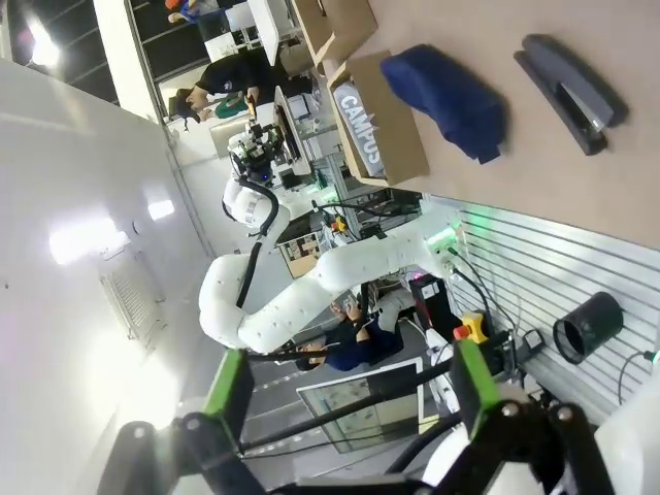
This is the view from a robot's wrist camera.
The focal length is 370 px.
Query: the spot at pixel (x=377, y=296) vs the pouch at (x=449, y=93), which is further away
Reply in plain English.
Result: Comparing the spot at pixel (x=377, y=296) with the pouch at (x=449, y=93), the object at greater depth is the spot at pixel (x=377, y=296).
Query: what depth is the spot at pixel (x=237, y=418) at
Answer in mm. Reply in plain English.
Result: The distance from the camera to the spot at pixel (x=237, y=418) is 111 mm.
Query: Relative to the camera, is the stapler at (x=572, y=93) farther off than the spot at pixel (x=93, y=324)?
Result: No.
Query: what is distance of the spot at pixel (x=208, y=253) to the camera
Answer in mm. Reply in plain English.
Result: The spot at pixel (x=208, y=253) appears at a camera distance of 5856 mm.
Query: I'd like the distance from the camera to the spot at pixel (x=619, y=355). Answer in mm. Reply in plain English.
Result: The spot at pixel (x=619, y=355) has a depth from the camera of 461 mm.
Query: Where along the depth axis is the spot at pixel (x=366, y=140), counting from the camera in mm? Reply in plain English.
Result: The camera sees the spot at pixel (x=366, y=140) at a depth of 733 mm.
